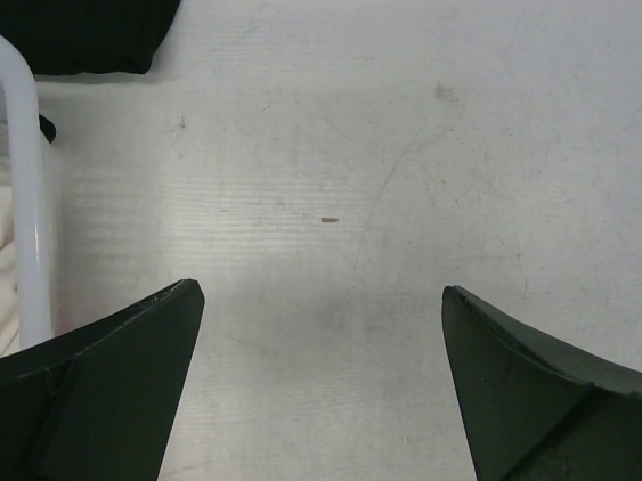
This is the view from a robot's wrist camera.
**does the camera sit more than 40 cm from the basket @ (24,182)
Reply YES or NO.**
NO.

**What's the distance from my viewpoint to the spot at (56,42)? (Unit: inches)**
10.7 in.

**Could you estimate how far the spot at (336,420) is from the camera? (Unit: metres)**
0.322 m.

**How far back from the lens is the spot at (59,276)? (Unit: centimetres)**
31.0 cm.

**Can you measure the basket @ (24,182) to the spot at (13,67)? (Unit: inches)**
2.1 in.

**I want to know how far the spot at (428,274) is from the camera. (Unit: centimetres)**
33.0 cm.

